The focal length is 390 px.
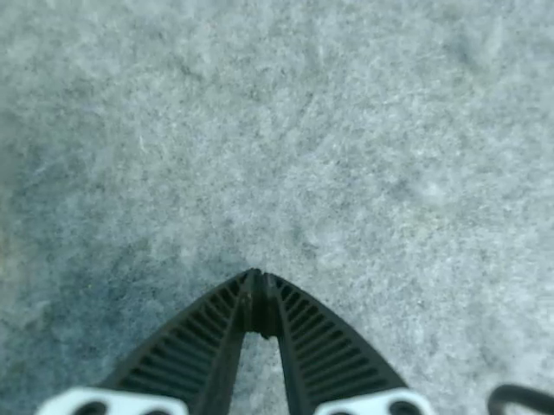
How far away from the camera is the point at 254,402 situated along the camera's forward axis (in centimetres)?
13.0

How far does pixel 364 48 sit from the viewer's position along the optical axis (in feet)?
0.49

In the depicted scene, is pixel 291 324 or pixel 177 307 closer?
pixel 291 324

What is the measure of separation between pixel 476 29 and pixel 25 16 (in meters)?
0.18

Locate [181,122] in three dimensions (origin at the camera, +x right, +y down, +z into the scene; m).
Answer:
(-0.039, -0.032, 0.146)

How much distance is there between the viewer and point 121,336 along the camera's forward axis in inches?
5.31

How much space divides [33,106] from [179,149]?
2.35 inches

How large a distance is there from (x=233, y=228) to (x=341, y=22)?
89 mm

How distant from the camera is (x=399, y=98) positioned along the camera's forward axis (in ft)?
0.48

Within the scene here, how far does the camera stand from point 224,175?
0.468ft

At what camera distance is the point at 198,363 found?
0.09 m

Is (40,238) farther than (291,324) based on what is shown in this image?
Yes

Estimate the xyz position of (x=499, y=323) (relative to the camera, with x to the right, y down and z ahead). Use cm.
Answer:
(7.1, 3.9, 13.1)

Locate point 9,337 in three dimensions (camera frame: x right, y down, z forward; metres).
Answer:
(-0.096, 0.045, 0.136)

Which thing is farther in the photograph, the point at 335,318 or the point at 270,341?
the point at 270,341

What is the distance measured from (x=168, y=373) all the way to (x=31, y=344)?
0.08 metres

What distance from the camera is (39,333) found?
0.14 meters

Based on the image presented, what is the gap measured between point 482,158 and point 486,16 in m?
0.06

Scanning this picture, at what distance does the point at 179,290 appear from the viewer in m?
0.14

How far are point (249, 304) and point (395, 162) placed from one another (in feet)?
0.24

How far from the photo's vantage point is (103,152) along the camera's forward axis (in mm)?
146
